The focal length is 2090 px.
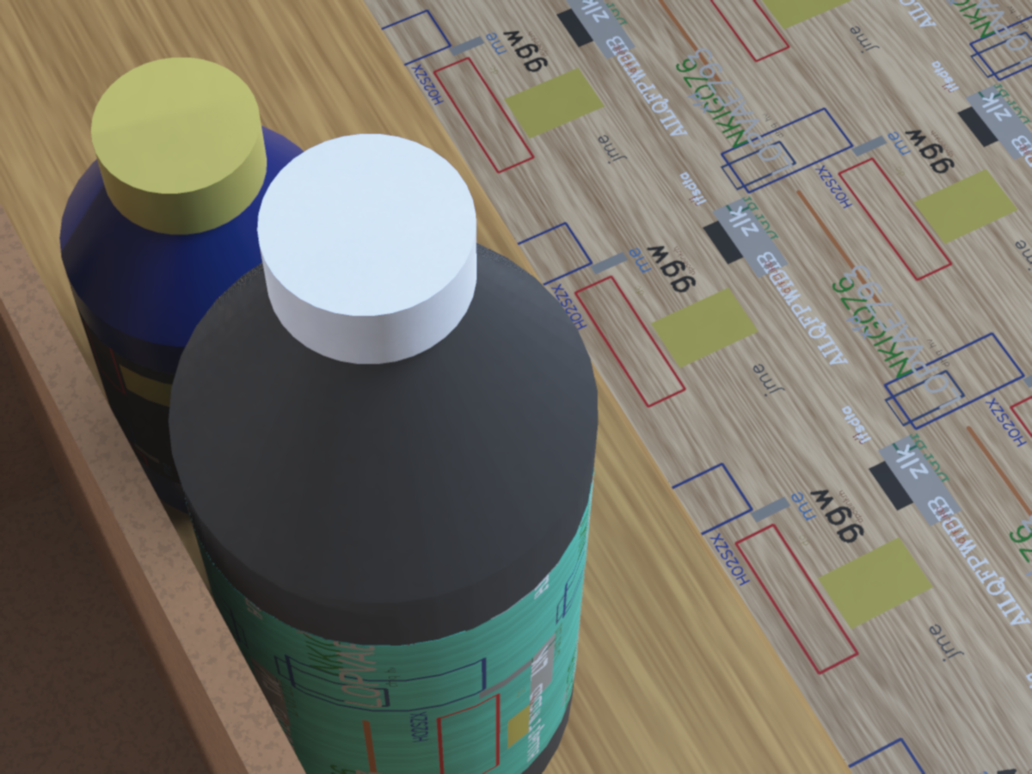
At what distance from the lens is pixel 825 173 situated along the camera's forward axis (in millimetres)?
1331

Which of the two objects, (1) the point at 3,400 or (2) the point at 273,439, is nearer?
(2) the point at 273,439

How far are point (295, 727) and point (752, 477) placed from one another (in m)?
0.864

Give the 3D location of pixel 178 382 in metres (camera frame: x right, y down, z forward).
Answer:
(-0.054, -0.001, 0.332)

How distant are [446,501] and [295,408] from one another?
1.05 inches

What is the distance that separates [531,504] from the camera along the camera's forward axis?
0.319 metres

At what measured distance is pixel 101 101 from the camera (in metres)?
0.375

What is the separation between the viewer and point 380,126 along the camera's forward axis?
507 millimetres

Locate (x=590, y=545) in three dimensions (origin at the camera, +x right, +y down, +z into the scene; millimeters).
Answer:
(16, 34, 453)

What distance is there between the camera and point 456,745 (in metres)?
0.377

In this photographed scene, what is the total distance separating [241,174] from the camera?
0.371 metres

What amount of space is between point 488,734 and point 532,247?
0.934 metres

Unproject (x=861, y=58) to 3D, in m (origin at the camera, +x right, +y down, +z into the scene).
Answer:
(0.227, -0.216, 1.376)

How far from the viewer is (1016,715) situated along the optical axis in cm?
115.4

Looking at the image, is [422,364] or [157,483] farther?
[157,483]

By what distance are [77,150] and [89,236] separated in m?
0.120

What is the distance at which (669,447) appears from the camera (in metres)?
1.234

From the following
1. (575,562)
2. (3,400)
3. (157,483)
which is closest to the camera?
(575,562)

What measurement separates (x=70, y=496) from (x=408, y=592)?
0.144m

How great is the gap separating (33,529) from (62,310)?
5.7 centimetres

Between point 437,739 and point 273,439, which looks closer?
point 273,439

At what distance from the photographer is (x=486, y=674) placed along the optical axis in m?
0.353

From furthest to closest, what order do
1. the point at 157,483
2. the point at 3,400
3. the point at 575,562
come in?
the point at 157,483 → the point at 3,400 → the point at 575,562
